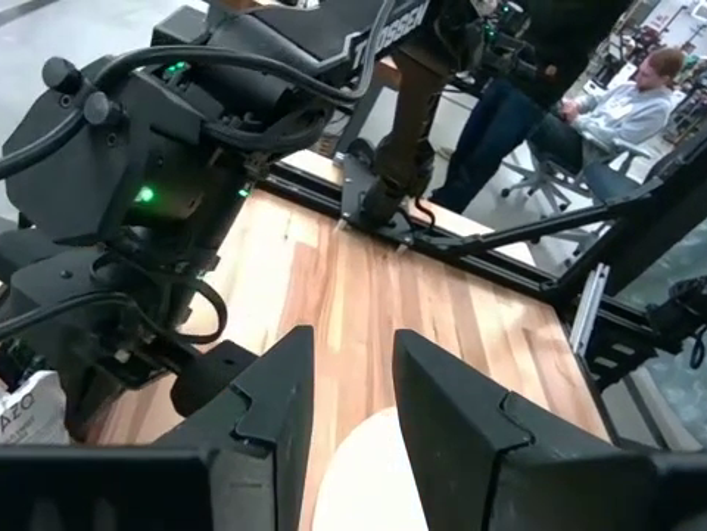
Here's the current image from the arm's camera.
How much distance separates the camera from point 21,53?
Looks like 85.2 inches.
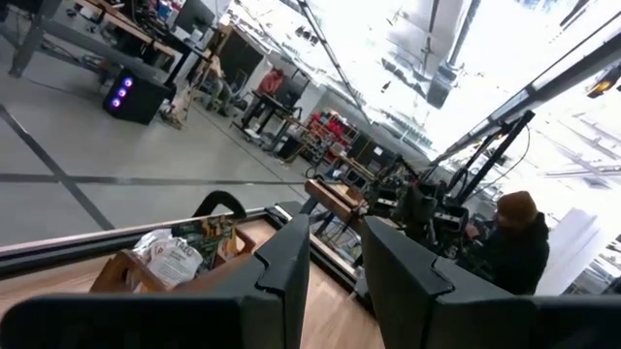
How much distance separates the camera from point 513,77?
Looks like 143.7 inches.
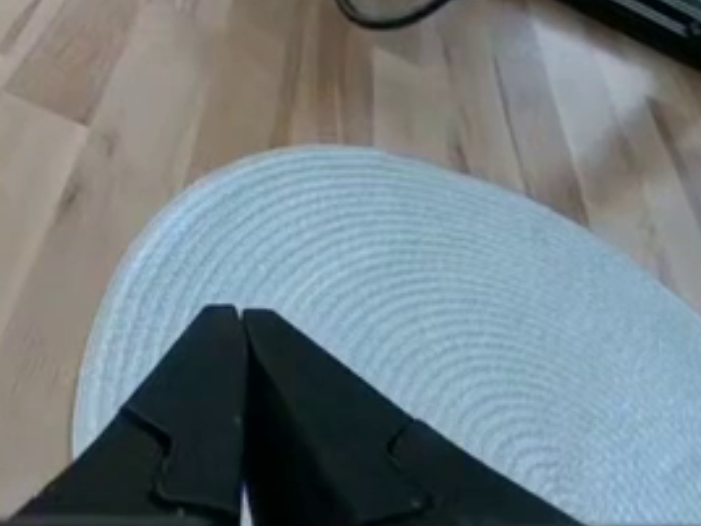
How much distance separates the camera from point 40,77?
Looks like 13.1 inches.
